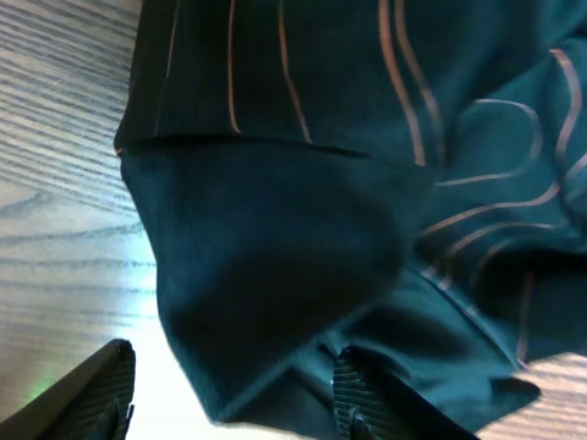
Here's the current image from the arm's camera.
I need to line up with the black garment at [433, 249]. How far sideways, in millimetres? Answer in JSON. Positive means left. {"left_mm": -68}
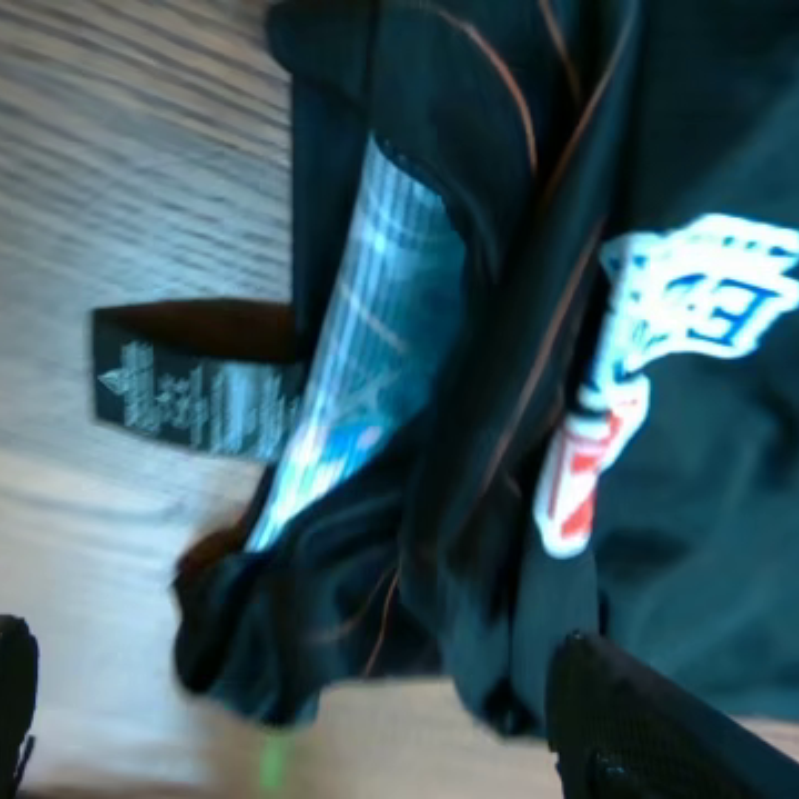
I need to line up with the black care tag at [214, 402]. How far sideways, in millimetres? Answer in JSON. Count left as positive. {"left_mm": 16}
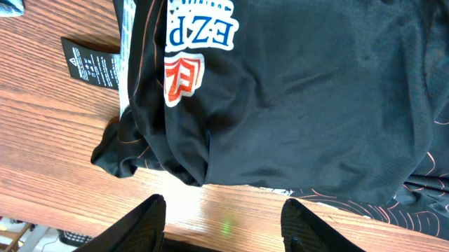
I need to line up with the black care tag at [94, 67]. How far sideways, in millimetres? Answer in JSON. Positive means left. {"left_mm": 88}
